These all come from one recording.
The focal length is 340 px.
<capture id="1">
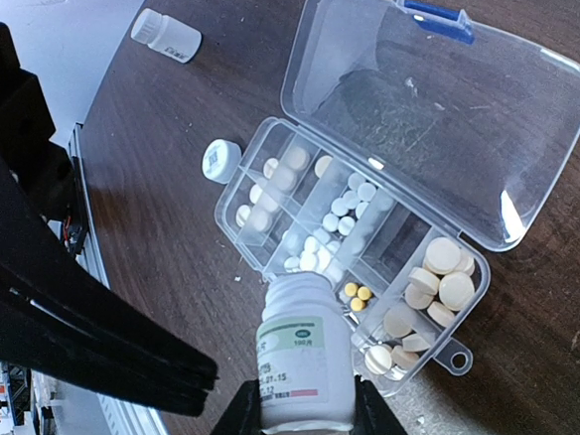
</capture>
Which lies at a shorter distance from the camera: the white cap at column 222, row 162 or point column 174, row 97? the white cap at column 222, row 162
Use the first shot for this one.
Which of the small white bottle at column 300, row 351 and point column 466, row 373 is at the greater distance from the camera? point column 466, row 373
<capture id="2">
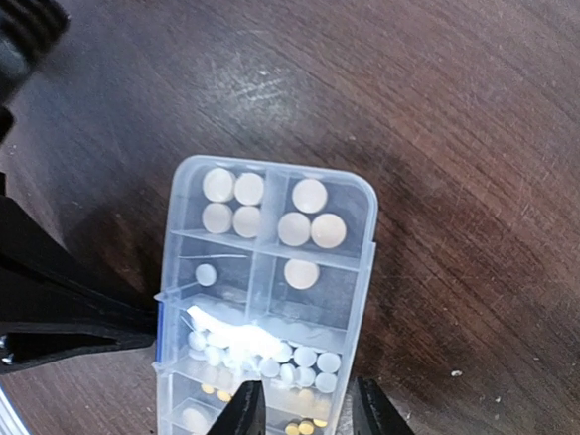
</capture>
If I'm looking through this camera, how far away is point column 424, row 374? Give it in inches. approx. 4.0 in
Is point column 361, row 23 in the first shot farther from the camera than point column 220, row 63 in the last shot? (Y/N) Y
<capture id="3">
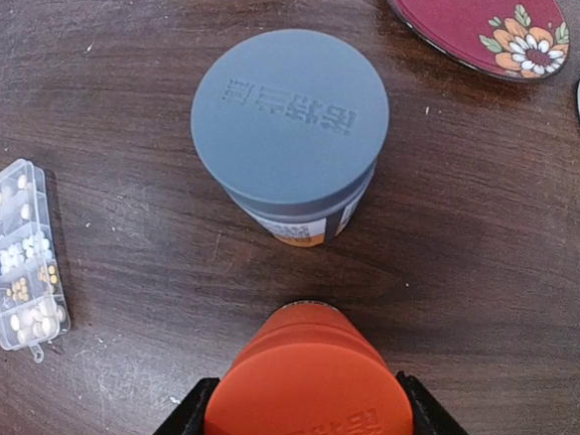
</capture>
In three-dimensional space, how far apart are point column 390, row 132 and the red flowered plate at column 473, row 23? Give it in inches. approx. 4.6 in
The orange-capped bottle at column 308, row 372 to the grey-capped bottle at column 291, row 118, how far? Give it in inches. approx. 2.4 in
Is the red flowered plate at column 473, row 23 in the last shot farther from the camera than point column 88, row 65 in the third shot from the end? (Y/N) N
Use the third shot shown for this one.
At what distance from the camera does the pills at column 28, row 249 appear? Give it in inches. approx. 7.6 in
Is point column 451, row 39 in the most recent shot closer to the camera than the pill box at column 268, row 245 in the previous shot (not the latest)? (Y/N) N
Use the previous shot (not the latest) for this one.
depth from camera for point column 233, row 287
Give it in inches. approx. 4.7 in
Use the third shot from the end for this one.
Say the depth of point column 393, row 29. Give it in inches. approx. 5.7 in
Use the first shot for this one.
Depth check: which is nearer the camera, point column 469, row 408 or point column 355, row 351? point column 469, row 408
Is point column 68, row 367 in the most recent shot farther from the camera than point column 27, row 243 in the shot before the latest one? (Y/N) Y
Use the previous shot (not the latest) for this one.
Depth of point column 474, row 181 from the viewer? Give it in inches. approx. 3.9 in
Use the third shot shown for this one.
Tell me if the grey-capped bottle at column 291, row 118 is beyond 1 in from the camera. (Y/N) Y
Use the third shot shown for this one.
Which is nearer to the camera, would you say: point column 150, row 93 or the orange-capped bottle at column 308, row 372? the orange-capped bottle at column 308, row 372
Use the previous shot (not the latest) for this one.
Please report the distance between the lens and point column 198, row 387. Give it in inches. approx. 4.8 in
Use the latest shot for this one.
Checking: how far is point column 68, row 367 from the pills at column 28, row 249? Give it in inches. approx. 3.5 in
